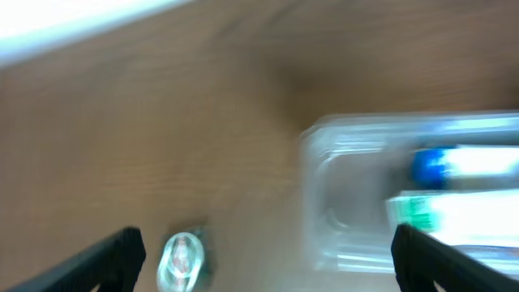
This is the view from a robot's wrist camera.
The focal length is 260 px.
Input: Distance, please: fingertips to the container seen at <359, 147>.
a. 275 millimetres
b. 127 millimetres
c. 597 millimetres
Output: a.
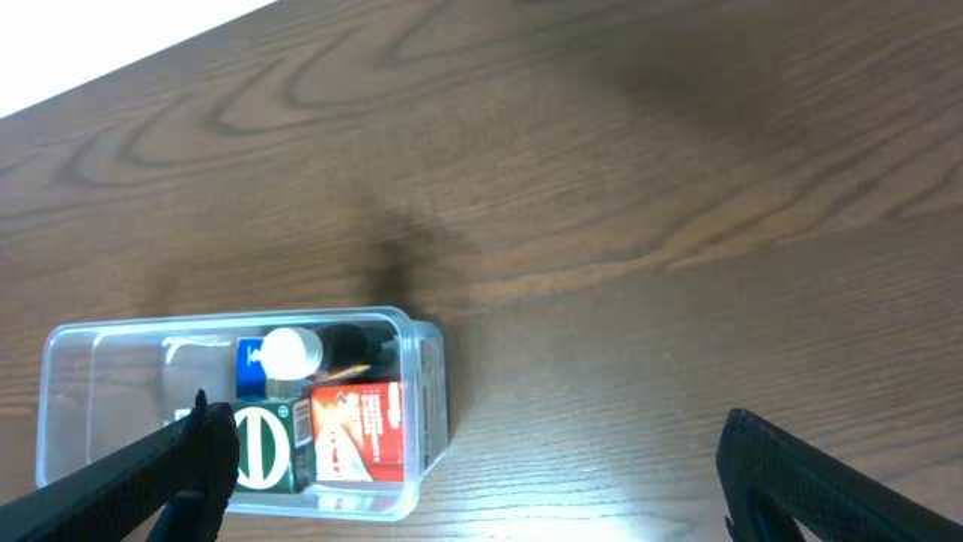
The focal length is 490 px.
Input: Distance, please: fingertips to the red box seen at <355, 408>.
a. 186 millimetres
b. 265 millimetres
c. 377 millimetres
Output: b.
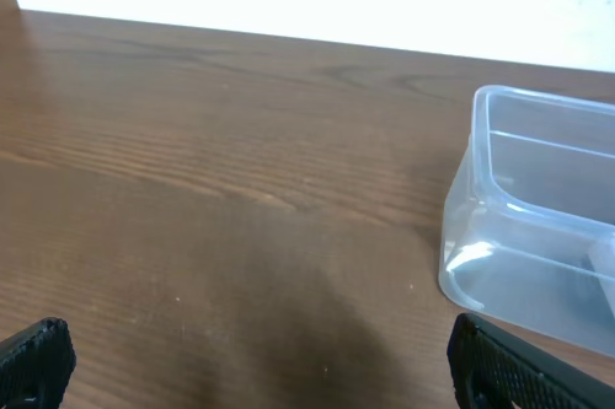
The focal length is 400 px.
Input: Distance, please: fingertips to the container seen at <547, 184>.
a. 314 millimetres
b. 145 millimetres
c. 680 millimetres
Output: a.
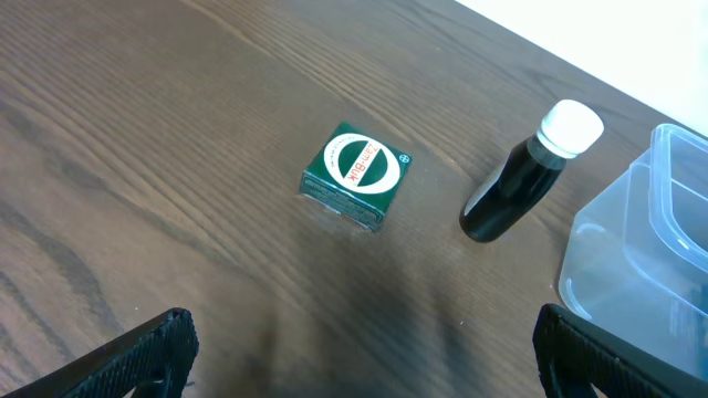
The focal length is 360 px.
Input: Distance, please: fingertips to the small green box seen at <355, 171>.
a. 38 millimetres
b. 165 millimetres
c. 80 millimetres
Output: b.
